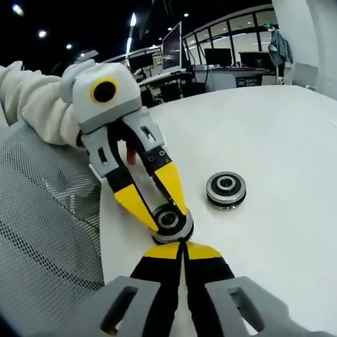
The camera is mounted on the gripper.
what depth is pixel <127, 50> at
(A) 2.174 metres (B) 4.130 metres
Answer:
(B) 4.130 metres
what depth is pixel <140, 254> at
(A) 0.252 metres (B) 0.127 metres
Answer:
(B) 0.127 metres
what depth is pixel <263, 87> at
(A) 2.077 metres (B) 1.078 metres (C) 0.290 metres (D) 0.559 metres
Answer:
(D) 0.559 metres
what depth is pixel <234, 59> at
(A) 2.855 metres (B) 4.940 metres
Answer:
(A) 2.855 metres
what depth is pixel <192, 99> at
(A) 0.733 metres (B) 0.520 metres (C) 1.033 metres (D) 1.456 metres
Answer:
(B) 0.520 metres
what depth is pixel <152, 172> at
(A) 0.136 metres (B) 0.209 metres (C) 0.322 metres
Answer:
(A) 0.136 metres
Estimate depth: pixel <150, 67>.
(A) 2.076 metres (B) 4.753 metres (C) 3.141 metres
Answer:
(C) 3.141 metres
